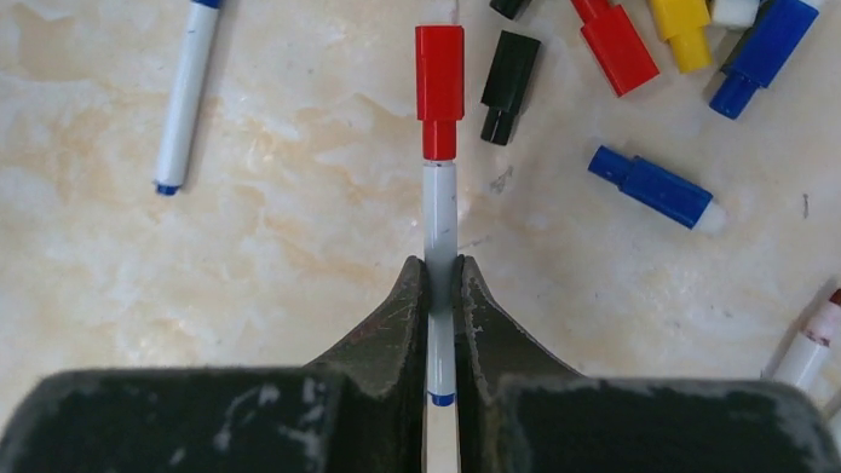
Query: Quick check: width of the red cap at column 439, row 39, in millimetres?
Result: ~12 millimetres
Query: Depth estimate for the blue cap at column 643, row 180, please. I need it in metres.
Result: ~0.151 metres
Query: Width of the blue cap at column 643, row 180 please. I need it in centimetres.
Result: ~1.1 centimetres
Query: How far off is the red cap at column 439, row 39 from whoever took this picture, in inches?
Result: ~5.0 inches
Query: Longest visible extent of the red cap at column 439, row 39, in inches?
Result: ~1.3 inches
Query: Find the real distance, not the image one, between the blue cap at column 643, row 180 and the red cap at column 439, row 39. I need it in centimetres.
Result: ~7.1 centimetres
